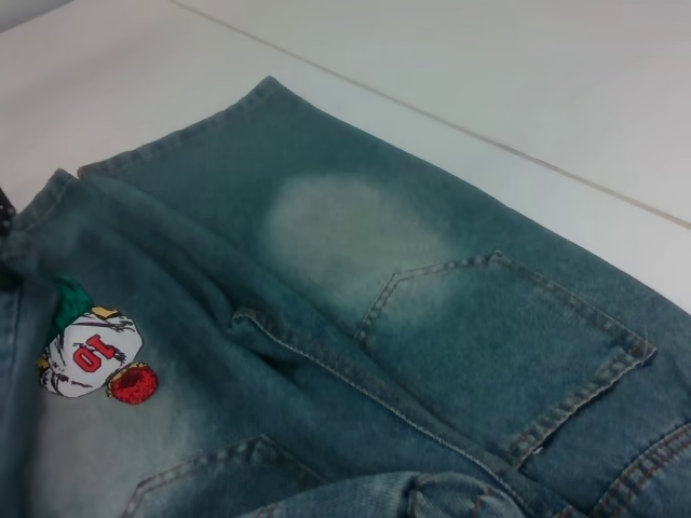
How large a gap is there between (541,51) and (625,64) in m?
0.068

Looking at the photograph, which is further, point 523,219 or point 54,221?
point 54,221

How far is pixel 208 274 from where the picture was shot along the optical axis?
0.395 meters

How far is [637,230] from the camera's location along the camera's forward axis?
39.5 centimetres

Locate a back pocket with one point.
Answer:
(509,356)

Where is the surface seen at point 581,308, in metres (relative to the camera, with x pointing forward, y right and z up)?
(0.352, 0.122, -0.025)

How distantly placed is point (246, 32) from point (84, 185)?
0.833ft

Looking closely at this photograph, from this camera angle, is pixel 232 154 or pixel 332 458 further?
pixel 232 154

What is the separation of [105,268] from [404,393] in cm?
22.3

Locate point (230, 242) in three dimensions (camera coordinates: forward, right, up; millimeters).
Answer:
(431, -80, 12)

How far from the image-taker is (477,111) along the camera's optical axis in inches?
19.79

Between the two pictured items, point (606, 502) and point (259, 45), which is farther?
point (259, 45)

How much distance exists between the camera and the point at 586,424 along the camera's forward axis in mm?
306

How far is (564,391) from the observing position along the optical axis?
0.321 m

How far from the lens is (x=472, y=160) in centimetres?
46.3

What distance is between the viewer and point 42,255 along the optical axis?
0.450m

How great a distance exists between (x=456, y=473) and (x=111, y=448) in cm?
17.4

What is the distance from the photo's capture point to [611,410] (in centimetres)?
30.9
